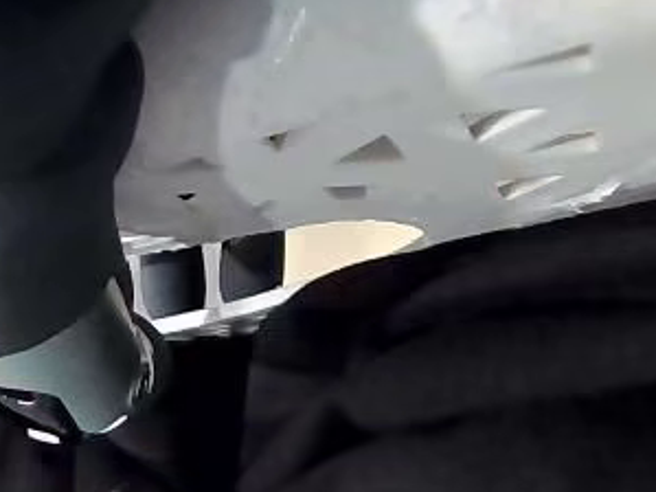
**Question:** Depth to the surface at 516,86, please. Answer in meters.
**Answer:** 0.091

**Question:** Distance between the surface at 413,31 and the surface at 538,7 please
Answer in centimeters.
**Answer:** 1.4

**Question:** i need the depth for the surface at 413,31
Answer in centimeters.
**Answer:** 7.7

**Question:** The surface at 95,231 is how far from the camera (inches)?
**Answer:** 2.9

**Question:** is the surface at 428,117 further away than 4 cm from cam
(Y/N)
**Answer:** Y

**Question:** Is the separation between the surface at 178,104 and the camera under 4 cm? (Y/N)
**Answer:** N

